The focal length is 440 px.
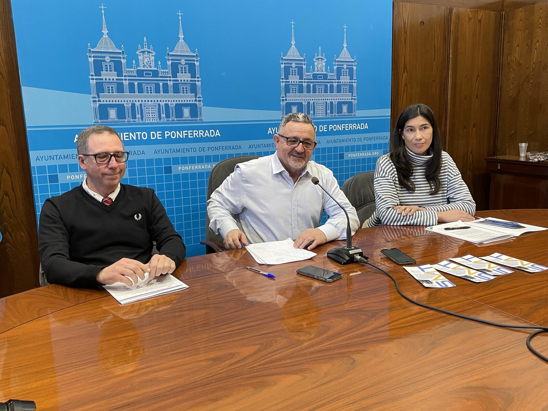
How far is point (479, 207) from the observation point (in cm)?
448

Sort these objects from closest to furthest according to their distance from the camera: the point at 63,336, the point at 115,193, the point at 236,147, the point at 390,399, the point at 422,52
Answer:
the point at 390,399
the point at 63,336
the point at 115,193
the point at 236,147
the point at 422,52

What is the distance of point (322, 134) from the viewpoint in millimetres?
3555

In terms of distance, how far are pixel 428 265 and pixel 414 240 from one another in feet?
1.12

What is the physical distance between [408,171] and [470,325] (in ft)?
4.69

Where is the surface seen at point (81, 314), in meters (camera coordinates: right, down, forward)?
(-0.52, 0.29, 1.20)

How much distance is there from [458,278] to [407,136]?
3.96 feet

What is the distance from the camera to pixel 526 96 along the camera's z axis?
4.16 meters

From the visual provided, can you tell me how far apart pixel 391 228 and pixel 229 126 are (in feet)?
5.06

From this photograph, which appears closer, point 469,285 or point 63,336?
point 63,336

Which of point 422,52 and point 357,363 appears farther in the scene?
point 422,52

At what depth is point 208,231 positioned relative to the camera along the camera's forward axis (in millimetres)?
2326

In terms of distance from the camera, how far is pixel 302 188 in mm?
2287

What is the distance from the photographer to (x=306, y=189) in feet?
7.52

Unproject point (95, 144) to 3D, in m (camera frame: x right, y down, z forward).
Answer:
(-0.70, -0.24, 1.74)

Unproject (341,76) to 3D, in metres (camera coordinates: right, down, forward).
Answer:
(0.54, -1.04, 3.57)

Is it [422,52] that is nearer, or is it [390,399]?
[390,399]

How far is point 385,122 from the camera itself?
12.6 feet

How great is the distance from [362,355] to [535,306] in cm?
57

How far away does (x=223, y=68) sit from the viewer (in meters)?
3.11

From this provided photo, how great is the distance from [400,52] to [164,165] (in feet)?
7.39

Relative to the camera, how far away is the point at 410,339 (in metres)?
1.05

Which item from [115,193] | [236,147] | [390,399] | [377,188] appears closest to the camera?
[390,399]
